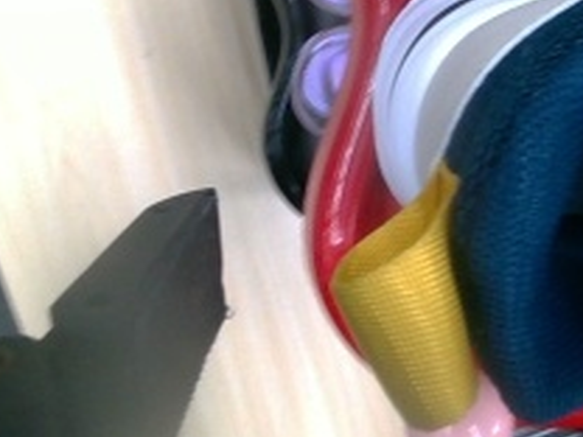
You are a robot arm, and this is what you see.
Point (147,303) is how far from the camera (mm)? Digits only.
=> 74
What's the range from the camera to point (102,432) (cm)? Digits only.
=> 7.5
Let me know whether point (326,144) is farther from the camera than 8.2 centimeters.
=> yes
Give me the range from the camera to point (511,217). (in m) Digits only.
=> 0.101
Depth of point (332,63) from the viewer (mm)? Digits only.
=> 346
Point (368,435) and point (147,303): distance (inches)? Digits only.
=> 20.9
